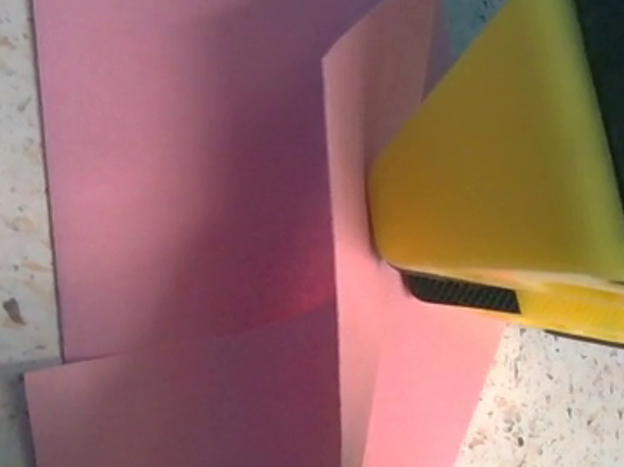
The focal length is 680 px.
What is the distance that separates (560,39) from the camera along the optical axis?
0.235ft

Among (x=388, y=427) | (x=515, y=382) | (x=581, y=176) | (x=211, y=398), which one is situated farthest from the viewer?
(x=515, y=382)

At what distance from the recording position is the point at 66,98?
0.102 metres

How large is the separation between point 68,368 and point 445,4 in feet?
0.409

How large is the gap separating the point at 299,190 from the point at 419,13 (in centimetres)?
5.9

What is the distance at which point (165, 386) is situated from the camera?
10.0 centimetres

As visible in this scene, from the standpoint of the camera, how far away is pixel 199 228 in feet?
0.361

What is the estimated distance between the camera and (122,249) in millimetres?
101

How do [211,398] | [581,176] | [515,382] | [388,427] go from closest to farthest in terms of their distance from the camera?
[581,176], [211,398], [388,427], [515,382]

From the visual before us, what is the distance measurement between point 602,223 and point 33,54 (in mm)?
80

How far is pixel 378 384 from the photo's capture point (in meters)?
0.124

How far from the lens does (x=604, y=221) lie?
6.6 cm

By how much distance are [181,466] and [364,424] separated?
3.5cm

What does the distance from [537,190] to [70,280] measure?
6.3 cm

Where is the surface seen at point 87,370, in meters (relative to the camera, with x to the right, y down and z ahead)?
(-0.031, 0.019, 0.093)

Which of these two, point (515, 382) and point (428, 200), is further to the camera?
point (515, 382)

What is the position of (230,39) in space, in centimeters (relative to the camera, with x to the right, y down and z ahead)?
(-1.4, -3.4, 12.3)

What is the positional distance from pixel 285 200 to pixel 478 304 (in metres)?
0.042

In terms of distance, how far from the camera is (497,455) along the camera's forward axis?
0.141m

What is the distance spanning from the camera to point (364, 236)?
0.108 metres

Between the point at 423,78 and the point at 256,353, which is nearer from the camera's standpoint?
the point at 256,353

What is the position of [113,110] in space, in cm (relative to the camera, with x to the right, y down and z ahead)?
(-3.0, -1.9, 10.6)

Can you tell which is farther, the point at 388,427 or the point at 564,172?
the point at 388,427
